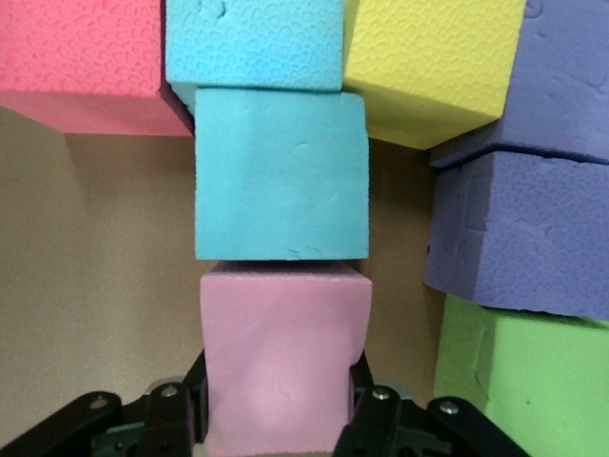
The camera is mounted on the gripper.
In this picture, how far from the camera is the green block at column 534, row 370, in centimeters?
About 14.0 centimeters

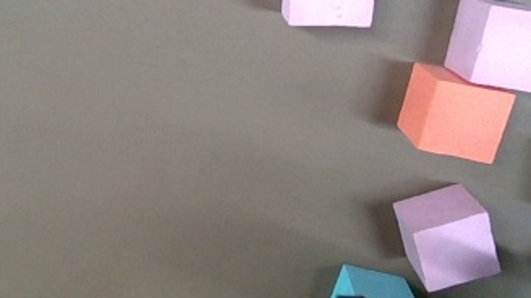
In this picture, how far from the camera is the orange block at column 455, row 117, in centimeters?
About 49.3 centimeters

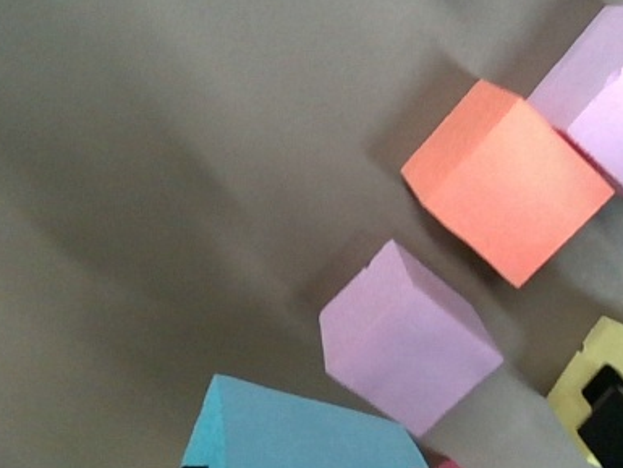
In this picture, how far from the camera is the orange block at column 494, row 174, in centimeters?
About 26.4 centimeters

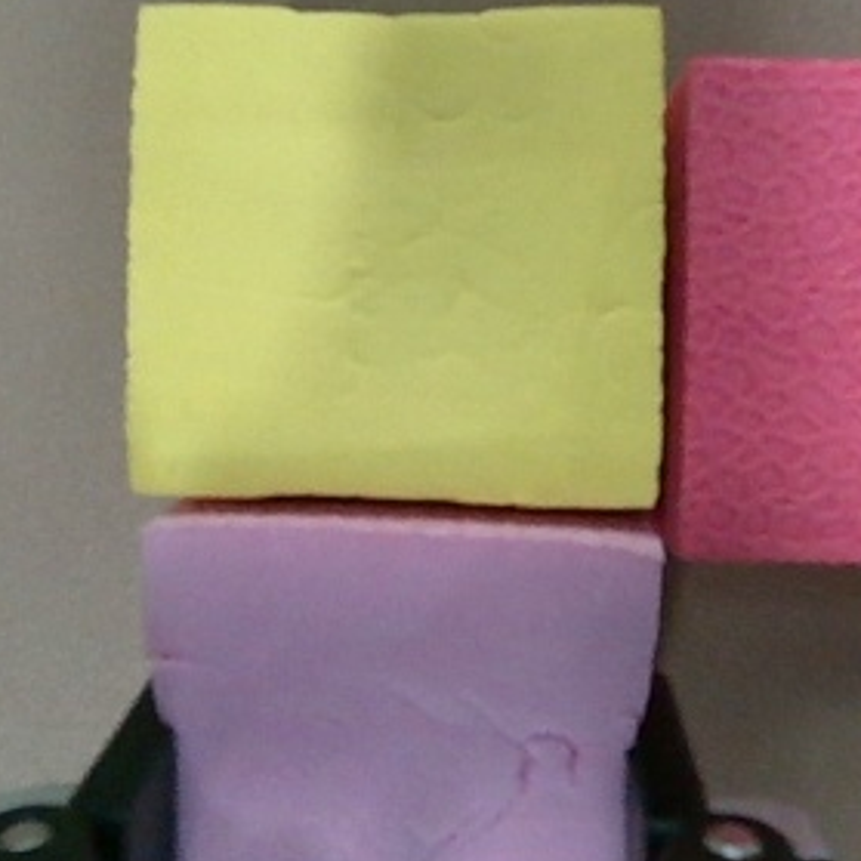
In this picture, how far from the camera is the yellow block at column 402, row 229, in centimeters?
About 14.1 centimeters

